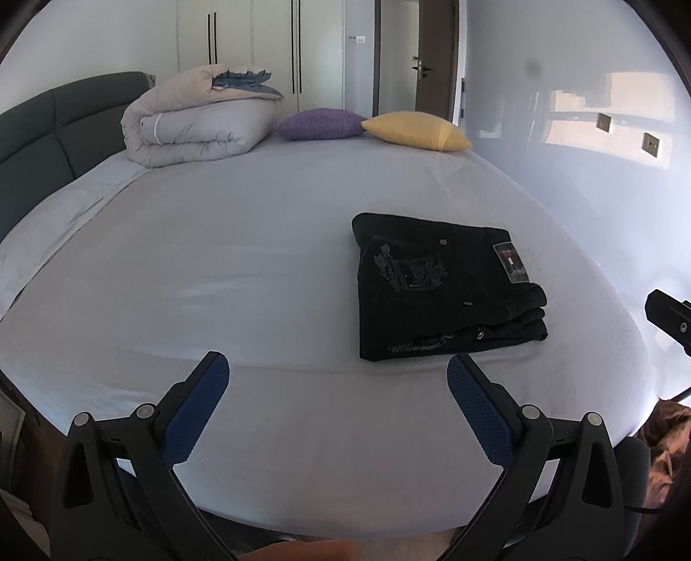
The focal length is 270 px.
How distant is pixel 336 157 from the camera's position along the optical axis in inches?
32.85

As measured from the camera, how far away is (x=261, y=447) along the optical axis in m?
0.217

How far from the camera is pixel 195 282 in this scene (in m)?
0.390

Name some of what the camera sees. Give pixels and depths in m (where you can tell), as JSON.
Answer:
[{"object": "purple pillow", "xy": [319, 123], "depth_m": 0.980}, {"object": "pale bed sheet", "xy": [258, 268], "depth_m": 0.418}, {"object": "dark headboard", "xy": [39, 138]}, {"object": "yellow pillow", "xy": [414, 129], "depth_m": 0.889}, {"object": "rolled duvet", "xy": [194, 121], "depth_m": 0.783}]

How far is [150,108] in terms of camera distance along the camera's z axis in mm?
715

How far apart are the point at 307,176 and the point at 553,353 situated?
0.715 meters

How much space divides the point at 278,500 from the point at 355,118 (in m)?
1.208

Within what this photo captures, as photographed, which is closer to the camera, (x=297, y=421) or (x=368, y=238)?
(x=297, y=421)

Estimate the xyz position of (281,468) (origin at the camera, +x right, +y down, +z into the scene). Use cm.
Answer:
(-5.7, 17.6, 20.2)

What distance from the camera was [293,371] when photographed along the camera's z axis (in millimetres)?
285

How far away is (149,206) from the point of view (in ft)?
2.069

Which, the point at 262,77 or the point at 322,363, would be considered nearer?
the point at 322,363

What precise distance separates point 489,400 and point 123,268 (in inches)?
23.94

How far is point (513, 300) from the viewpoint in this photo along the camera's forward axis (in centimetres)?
31.1

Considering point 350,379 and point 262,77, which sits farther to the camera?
point 262,77

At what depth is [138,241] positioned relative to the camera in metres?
0.490

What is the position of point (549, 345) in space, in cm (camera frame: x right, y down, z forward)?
(30.0, 9.3, 29.4)

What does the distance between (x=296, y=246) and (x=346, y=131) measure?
788mm
